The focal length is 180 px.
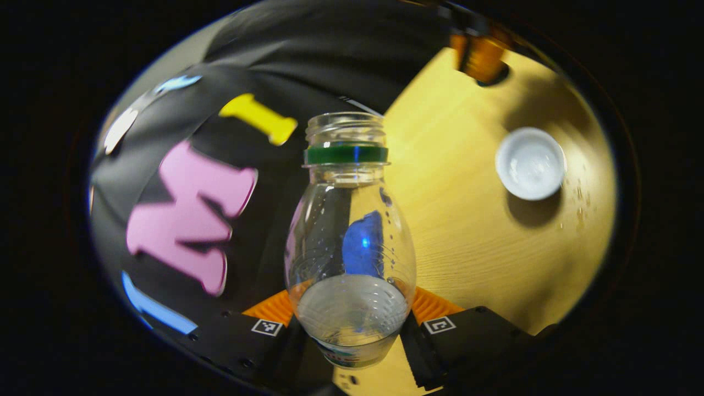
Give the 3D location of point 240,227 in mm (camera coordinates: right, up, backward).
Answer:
(-262, -68, -350)

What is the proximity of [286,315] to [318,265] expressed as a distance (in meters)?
0.045

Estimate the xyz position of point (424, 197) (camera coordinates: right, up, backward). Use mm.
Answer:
(148, 10, -334)

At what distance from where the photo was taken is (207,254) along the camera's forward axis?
0.267m

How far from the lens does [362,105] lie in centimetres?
74.5

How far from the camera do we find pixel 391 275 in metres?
0.072

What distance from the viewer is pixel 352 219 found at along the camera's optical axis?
0.072m

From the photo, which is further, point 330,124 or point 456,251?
point 456,251

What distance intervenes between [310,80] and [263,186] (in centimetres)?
60.9

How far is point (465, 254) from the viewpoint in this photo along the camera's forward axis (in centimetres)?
21.1

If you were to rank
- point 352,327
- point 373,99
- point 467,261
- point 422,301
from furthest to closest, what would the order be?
point 373,99, point 467,261, point 422,301, point 352,327

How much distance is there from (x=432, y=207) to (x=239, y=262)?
42.7cm

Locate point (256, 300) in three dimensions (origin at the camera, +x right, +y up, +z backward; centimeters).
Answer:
(-21.2, -25.0, -29.1)

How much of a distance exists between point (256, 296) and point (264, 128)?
0.558 meters

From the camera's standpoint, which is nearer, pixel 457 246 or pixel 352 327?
pixel 352 327

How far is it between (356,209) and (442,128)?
0.369 metres

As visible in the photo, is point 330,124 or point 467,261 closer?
point 330,124

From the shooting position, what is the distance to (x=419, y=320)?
0.214 feet

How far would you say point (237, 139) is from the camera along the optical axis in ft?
1.432

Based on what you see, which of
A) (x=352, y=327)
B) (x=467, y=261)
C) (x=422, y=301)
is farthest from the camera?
(x=467, y=261)

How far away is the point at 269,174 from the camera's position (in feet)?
1.526

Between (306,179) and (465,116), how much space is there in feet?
1.545

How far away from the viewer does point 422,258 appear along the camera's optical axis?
0.288m
